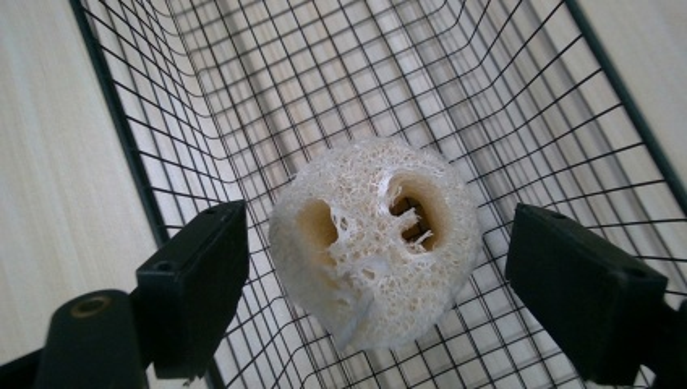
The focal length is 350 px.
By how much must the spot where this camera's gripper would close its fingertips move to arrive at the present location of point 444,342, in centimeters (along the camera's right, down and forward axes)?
(4.1, 6.6, 5.8)

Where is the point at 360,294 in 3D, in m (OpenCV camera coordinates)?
(0.005, 0.027, 0.095)

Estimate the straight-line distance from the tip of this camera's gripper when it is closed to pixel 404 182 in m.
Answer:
0.02

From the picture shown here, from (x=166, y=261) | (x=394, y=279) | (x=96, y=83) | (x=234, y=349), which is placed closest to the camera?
(x=166, y=261)

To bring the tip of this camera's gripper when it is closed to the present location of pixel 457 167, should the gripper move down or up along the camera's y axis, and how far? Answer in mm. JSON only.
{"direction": "up", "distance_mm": 20}

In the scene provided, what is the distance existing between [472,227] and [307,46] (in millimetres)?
143

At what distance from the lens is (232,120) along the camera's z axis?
0.19 meters

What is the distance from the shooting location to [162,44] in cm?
20.1

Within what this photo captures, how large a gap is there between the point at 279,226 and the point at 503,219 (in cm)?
12.1

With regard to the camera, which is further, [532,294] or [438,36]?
[438,36]

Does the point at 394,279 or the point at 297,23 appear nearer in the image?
the point at 394,279

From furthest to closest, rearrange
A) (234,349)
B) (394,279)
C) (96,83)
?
(96,83)
(234,349)
(394,279)

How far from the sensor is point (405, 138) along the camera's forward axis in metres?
0.18

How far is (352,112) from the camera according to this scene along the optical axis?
0.19 m

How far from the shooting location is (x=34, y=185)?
0.20 metres

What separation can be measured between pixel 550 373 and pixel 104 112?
27.0 centimetres

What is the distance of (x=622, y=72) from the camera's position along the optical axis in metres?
0.18

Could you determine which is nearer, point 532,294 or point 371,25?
point 532,294

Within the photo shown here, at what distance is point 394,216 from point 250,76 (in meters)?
0.13

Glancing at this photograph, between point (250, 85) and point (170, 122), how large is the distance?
4.9 cm

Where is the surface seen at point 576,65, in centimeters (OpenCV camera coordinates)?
(12.0, -6.6, 18.0)

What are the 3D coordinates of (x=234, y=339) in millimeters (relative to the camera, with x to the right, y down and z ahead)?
(-56, 75, 180)

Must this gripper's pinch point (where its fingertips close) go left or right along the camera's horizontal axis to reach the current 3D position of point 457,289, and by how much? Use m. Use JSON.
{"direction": "right", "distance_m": 0.023}

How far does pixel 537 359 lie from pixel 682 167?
0.385ft

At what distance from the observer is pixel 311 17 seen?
0.640 feet

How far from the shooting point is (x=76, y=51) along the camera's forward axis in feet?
0.67

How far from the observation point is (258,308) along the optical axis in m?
0.18
